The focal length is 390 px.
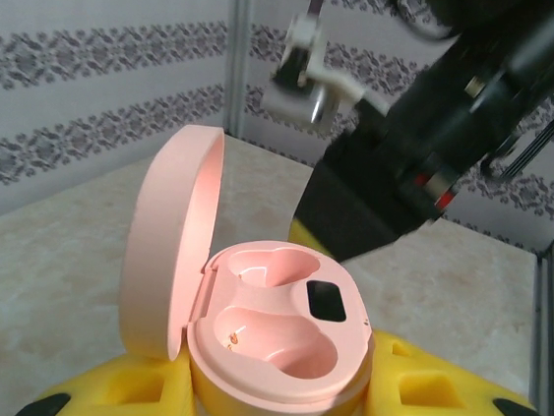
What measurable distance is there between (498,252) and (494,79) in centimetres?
54.8

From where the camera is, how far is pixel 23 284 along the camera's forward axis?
45.7cm

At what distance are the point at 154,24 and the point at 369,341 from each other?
0.742m

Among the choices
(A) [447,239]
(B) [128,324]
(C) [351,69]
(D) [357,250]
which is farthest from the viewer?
(C) [351,69]

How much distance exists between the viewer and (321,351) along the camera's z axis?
0.260ft

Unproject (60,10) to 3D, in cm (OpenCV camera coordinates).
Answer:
(-30.6, -27.9, 54.6)

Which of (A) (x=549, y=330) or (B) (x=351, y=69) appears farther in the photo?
(B) (x=351, y=69)

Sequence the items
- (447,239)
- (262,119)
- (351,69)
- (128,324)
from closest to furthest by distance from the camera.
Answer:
(128,324)
(447,239)
(351,69)
(262,119)

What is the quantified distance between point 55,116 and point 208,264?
61.0 cm

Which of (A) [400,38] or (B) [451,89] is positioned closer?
(B) [451,89]

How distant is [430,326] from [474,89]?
37.6 cm

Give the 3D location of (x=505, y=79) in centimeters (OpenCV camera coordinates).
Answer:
(11.1, -6.3, 18.7)

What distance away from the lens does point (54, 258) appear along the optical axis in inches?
19.78

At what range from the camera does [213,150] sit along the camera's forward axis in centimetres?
9.1

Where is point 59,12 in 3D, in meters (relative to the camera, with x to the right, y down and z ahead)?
(-0.307, -0.277, 0.545)

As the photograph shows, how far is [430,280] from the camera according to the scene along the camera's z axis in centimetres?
56.1

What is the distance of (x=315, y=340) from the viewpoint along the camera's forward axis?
0.264 feet

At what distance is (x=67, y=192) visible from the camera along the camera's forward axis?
63.2cm

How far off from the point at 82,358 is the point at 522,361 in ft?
1.631

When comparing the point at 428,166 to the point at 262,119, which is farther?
the point at 262,119

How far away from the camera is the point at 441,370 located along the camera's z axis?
6.9 cm

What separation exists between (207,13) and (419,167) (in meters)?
0.738

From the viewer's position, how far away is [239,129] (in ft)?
3.193
